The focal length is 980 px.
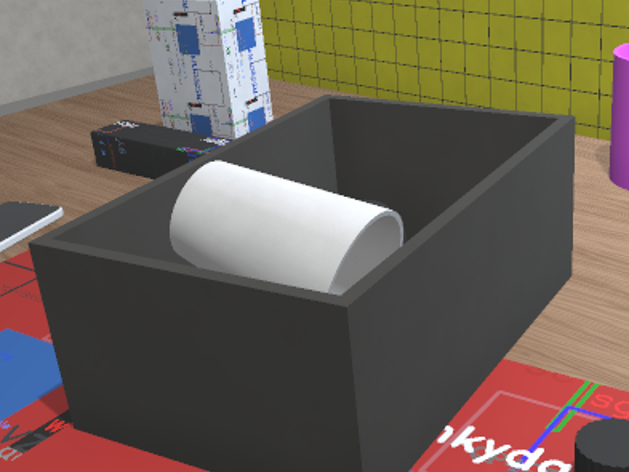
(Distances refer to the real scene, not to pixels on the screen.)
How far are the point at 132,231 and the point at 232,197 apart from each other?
0.089 m

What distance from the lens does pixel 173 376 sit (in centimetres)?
51.7

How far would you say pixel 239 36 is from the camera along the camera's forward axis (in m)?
0.967

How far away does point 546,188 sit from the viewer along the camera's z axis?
63.2 centimetres

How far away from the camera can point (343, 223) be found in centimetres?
50.5

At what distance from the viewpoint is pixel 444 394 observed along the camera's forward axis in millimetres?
538

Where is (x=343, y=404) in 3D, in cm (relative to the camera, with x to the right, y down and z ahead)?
(1.3, 7.9, 45.7)

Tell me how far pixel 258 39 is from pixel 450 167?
0.344 meters

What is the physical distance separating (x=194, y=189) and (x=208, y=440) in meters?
0.136

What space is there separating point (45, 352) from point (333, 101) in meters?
0.278

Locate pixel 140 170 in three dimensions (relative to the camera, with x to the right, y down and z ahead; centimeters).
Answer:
(-17.3, -6.5, 99.8)

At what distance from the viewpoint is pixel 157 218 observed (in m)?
0.610

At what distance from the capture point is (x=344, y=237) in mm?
498

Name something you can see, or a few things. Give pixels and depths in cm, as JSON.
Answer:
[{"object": "box", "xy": [208, 60], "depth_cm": 96.8}, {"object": "cap", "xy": [612, 453], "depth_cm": 47.0}]

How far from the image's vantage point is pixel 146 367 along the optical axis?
0.526m
